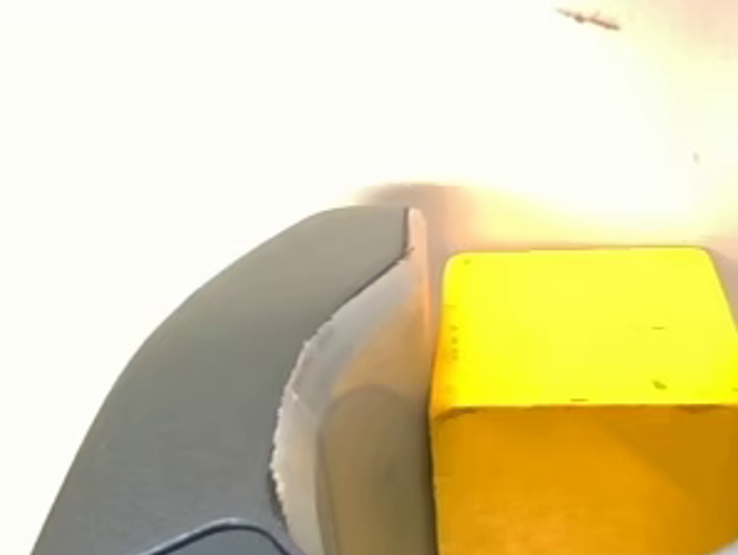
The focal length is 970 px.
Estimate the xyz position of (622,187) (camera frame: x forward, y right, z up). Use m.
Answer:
(0.142, 0.038, 0.013)

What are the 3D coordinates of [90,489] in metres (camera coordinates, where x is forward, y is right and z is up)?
(0.079, -0.023, -0.017)

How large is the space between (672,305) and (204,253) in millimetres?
74

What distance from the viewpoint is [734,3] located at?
0.13 meters

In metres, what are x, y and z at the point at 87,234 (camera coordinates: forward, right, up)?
(0.159, -0.045, 0.007)

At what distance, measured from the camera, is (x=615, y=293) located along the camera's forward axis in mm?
131

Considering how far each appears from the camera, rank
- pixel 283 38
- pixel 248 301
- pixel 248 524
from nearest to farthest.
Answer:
1. pixel 248 524
2. pixel 248 301
3. pixel 283 38

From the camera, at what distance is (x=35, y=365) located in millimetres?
172

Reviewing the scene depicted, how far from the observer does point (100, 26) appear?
14.3cm

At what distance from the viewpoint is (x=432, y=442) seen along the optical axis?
11.5 cm

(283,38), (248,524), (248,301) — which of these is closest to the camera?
(248,524)

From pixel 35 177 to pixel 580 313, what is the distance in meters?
0.09

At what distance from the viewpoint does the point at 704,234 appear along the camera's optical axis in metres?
0.14

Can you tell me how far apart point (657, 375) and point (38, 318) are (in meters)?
0.11

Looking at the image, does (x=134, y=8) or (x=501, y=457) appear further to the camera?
(x=134, y=8)

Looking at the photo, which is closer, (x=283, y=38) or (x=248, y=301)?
(x=248, y=301)

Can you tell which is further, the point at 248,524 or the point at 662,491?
the point at 662,491

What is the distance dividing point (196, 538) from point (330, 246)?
4.0 centimetres

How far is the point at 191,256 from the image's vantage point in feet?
0.52

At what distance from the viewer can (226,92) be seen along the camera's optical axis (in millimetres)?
145

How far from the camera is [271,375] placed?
87 millimetres

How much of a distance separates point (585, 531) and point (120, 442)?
6.0cm
